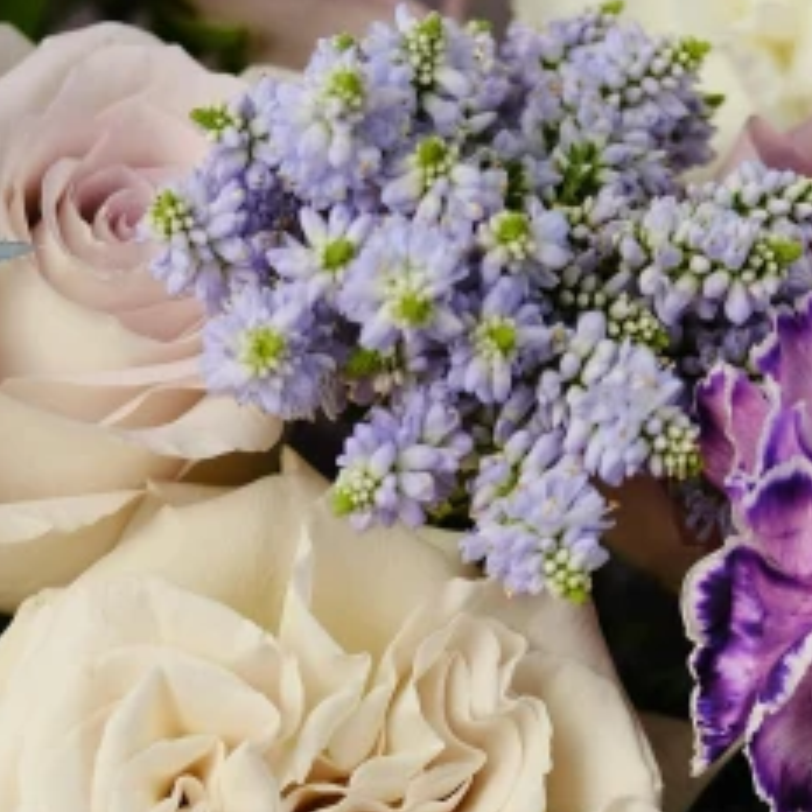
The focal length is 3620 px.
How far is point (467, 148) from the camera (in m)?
0.39
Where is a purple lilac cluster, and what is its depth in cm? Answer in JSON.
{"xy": [488, 271], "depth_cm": 38.0}
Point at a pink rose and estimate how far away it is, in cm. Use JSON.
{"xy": [43, 323], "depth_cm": 40.7}
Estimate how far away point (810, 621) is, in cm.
37.1
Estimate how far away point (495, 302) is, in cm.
37.8
